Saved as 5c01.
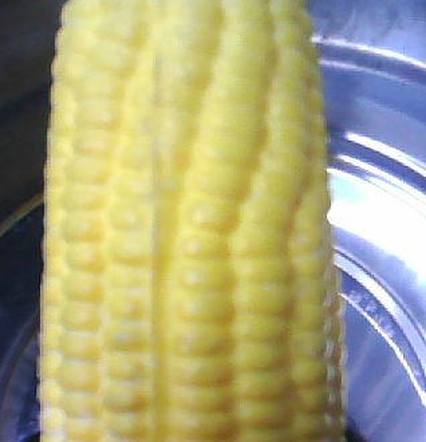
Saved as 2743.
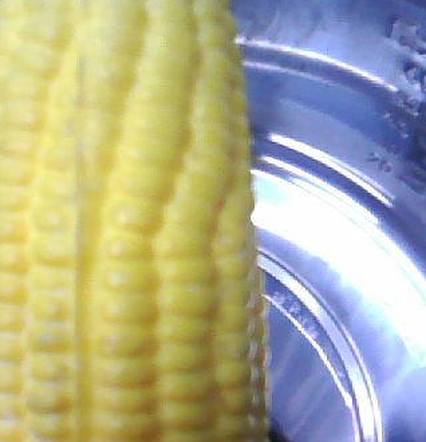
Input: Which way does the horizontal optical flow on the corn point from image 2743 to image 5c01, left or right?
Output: right
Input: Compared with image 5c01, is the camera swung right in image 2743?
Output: yes
